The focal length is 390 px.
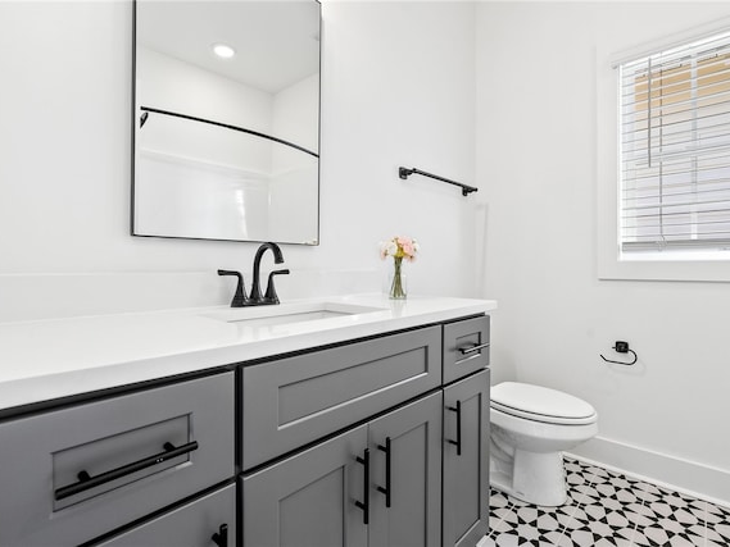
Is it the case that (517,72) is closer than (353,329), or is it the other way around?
(353,329)

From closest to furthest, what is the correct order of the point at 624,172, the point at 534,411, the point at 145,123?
the point at 145,123
the point at 534,411
the point at 624,172

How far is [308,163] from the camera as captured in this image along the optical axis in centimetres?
154

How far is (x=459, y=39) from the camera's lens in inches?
93.6

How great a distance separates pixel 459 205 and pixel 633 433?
1.52 m

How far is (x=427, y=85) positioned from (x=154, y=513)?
2169mm

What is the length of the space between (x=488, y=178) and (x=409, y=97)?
768 mm

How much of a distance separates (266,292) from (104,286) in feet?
1.48

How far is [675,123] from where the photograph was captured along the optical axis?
1841mm

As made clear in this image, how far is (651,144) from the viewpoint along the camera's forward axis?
1905mm

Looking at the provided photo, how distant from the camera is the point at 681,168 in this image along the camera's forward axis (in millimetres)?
1826

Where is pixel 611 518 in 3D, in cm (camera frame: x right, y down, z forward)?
(103, 102, 160)

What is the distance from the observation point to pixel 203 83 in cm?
127

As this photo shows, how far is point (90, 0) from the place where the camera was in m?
1.05

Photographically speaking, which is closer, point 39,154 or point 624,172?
point 39,154

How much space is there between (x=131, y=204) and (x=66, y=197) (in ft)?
0.47

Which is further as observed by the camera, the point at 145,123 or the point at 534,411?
the point at 534,411

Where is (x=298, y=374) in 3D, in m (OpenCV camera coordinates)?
(-0.14, 0.21, 0.82)

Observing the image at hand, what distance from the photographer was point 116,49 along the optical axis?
3.57 ft

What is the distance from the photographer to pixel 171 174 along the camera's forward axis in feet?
3.91

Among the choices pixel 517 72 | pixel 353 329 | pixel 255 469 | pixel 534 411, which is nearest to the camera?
pixel 255 469

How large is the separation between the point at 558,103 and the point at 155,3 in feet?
6.49

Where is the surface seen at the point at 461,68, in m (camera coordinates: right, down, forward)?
(0.59, -1.26, 2.40)
